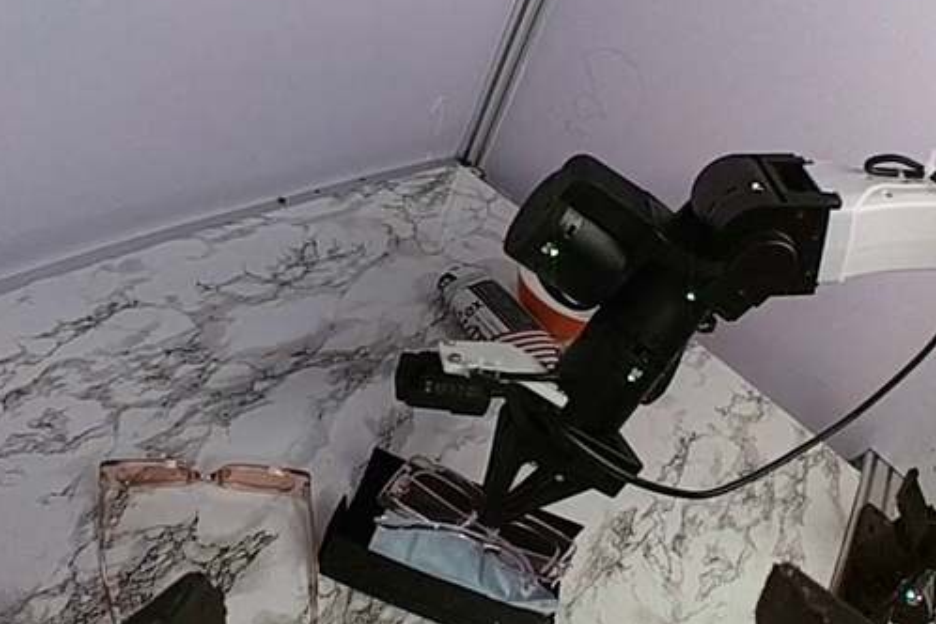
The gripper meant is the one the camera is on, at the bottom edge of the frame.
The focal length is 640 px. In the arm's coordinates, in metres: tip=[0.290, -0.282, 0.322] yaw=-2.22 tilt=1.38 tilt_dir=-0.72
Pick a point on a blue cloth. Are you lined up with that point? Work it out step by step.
Blue cloth: at (448, 557)
Where the gripper would land if it went straight down: below the image
Offset right in the image ~ 0.074 m
Offset up in the image ~ 0.173 m
Image right, in the arm's axes = (cos(yaw), sin(yaw)) = (cos(-2.22), sin(-2.22)) = (-0.605, -0.797)
Image up, in the arm's axes = (-sin(yaw), cos(yaw)) = (0.797, -0.605)
Move = offset right * image right + offset up * image up = 0.074 * (-0.605, -0.797) + 0.173 * (0.797, -0.605) = (0.093, -0.164) m
Goal = tip + move = (0.290, -0.282) + (0.093, -0.164) = (0.383, -0.446) m
Length of the move = sqrt(0.093**2 + (-0.164)**2) = 0.189 m
Lined up (within 0.02 m)? 0.189 >= 0.02, so no
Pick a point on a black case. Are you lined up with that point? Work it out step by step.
Black case: at (457, 608)
Where the gripper would land if it went straight down: below the image
Offset right in the image ~ 0.083 m
Offset up in the image ~ 0.137 m
Image right, in the arm's axes = (cos(yaw), sin(yaw)) = (cos(-2.22), sin(-2.22)) = (-0.605, -0.797)
Image up, in the arm's axes = (-sin(yaw), cos(yaw)) = (0.797, -0.605)
Move = offset right * image right + offset up * image up = 0.083 * (-0.605, -0.797) + 0.137 * (0.797, -0.605) = (0.059, -0.149) m
Goal = tip + move = (0.290, -0.282) + (0.059, -0.149) = (0.349, -0.431) m
Length of the move = sqrt(0.059**2 + (-0.149)**2) = 0.160 m
Lined up (within 0.02 m)? 0.160 >= 0.02, so no
